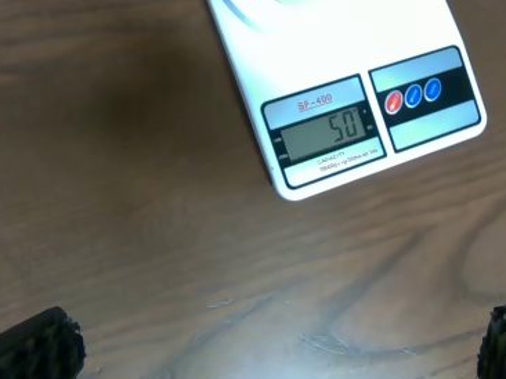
Give the up/down error between the gripper's forward axis and the scale near x=339, y=60, measured in the wrist camera view. A rough figure will do.
Answer:
up by 2 cm
Relative to my gripper, is the scale near x=339, y=60 on the left or the right?
Answer:
right
What's the approach distance from the fingertips to the scale near x=339, y=60? A rough figure will do.
Answer:
around 21 cm
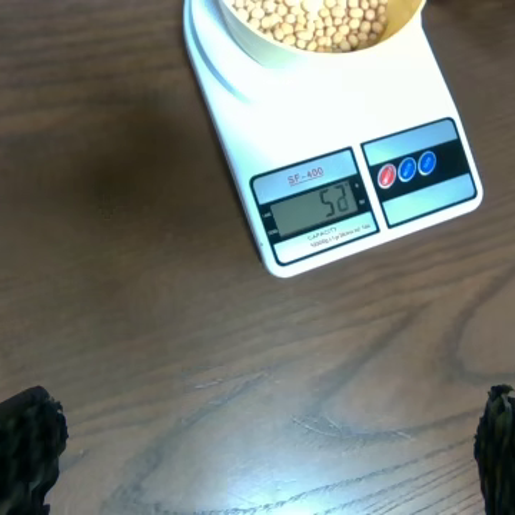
Relative to my gripper, is the display near x=314, y=208 on the left or the right?
Answer:
right
What's the approach distance from the fingertips to the display near x=314, y=208? A rough figure will do.
Answer:
around 19 cm
